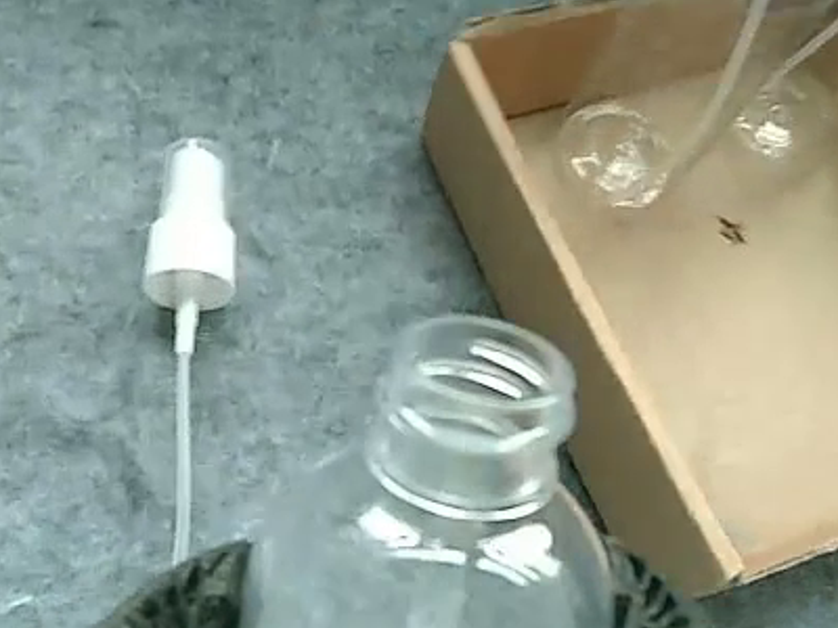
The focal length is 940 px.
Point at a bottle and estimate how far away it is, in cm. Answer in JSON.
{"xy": [428, 610], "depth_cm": 10.7}
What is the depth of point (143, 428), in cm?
23.4
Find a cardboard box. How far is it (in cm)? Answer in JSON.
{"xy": [797, 386], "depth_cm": 27.2}
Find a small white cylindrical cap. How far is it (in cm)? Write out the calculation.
Position in the image: (191, 239)
Endpoints: (153, 223), (229, 223)
Apparent size = 229 − 153 = 76 px
Actual size ≈ 1.9 cm
Depth = focal length × actual size / apparent size = 940 × 1.9 / 76 = 23.5 cm
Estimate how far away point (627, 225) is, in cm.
28.4
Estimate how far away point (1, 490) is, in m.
0.223
